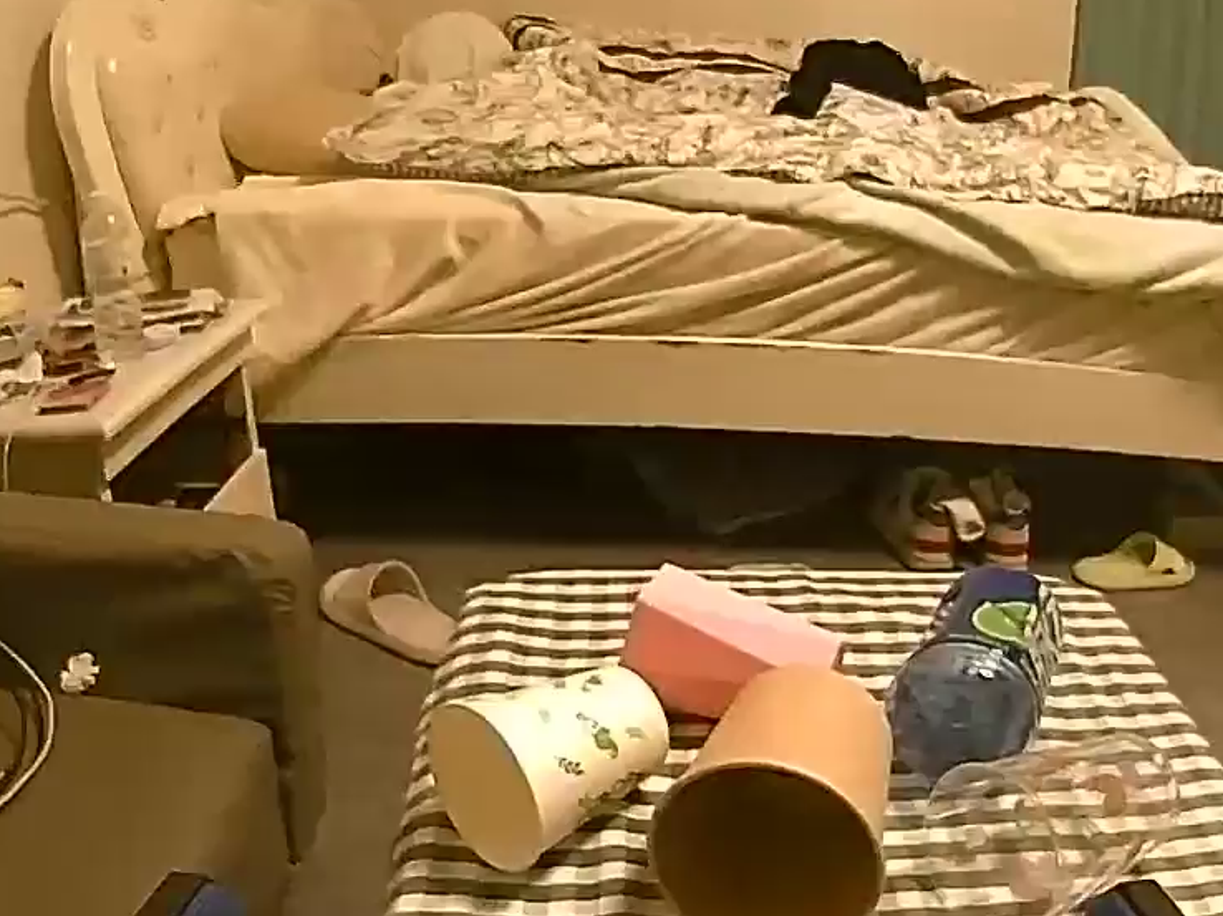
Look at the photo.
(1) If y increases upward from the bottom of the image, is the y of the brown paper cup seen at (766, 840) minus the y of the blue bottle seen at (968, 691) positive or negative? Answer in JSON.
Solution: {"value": "negative"}
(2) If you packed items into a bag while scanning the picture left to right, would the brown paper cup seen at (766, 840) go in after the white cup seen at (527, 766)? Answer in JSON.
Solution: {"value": "yes"}
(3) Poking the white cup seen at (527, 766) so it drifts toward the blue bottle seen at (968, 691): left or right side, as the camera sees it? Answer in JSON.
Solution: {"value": "left"}
